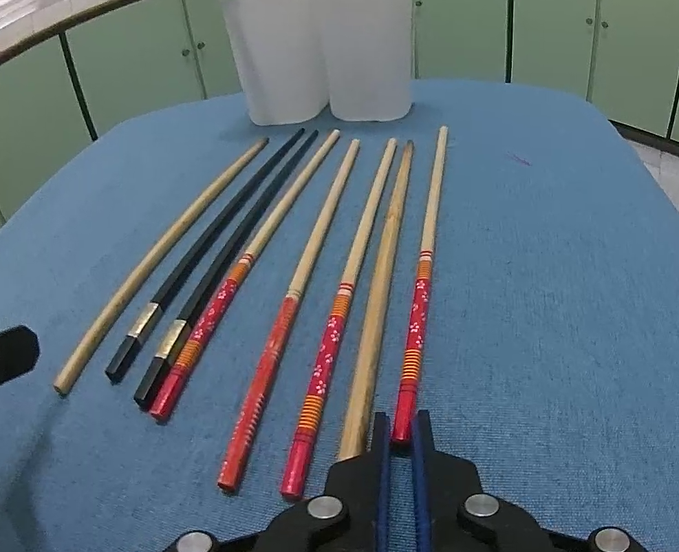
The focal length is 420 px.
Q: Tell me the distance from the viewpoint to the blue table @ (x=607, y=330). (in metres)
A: about 0.14 m
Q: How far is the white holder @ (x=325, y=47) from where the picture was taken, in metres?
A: about 0.29 m
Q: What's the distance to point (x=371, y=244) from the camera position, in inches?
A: about 8 in
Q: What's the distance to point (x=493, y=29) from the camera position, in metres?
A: about 1.52 m
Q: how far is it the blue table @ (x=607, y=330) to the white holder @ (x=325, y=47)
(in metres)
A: about 0.28 m
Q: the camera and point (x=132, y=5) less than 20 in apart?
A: no
